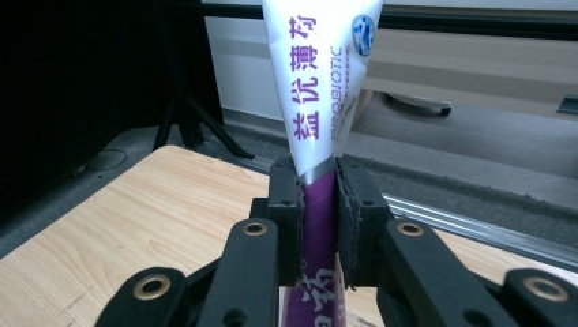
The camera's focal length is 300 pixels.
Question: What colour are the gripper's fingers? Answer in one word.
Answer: Black

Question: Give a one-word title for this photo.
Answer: Grasp

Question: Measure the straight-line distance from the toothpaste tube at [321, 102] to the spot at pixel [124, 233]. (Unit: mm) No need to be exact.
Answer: 413

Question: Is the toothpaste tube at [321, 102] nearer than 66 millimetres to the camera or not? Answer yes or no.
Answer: No

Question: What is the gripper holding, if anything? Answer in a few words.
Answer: A toothpaste tube

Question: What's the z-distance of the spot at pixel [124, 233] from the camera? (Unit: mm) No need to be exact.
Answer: 408

